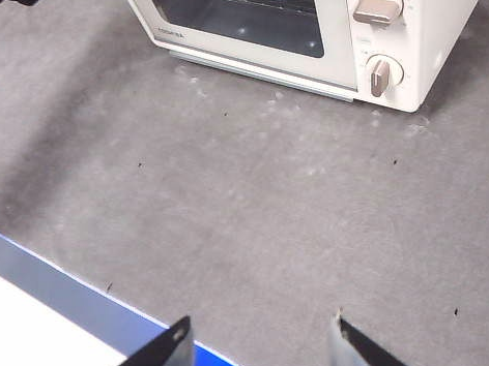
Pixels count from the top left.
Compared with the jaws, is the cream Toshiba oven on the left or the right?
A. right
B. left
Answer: A
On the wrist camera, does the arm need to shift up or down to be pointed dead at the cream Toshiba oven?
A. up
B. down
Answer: A
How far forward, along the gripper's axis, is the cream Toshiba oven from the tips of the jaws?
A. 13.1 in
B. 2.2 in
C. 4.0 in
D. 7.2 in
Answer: A
